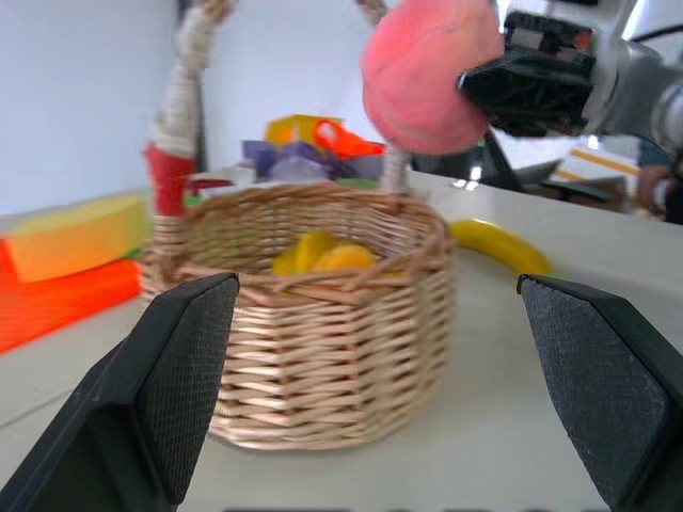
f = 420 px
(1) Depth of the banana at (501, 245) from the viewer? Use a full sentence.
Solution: The banana at (501, 245) appears at a camera distance of 18.5 in.
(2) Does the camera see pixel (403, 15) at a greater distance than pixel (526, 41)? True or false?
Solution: False
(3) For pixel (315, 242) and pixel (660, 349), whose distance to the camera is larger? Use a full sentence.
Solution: Checking pixel (315, 242) against pixel (660, 349), the farther from the camera turns out to be pixel (315, 242).
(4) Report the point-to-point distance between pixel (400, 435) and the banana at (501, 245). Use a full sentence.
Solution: A straight line from pixel (400, 435) to the banana at (501, 245) would be 11.4 in long.
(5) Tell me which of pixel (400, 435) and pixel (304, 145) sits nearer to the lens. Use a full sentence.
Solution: Between pixel (400, 435) and pixel (304, 145), the one closer to the camera is pixel (400, 435).
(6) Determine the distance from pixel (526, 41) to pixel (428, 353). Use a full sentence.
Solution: The segment joining pixel (526, 41) and pixel (428, 353) has a length of 7.1 in.
